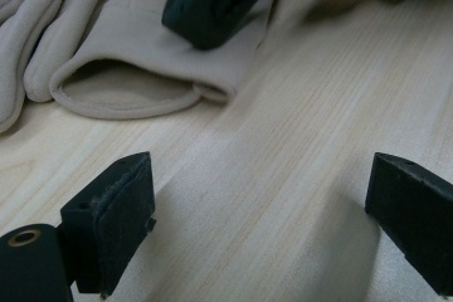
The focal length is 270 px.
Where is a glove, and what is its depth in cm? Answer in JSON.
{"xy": [137, 74], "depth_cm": 13.5}
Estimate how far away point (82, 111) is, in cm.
12.4
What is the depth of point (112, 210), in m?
0.063
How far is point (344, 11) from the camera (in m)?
0.159
